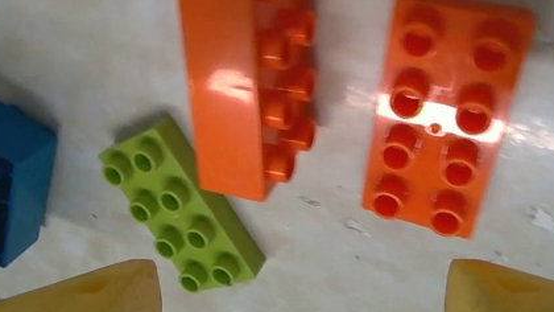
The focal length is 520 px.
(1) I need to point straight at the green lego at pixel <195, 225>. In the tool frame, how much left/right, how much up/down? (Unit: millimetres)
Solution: left by 35, then down by 45
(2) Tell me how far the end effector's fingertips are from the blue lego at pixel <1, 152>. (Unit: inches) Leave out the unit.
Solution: 5.4
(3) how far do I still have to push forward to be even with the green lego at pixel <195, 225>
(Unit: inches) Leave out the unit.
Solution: 2.7
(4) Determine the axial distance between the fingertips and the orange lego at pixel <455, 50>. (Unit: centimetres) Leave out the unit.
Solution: 4.4
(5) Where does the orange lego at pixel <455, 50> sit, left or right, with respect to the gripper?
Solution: right
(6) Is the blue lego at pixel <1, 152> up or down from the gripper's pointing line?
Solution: down
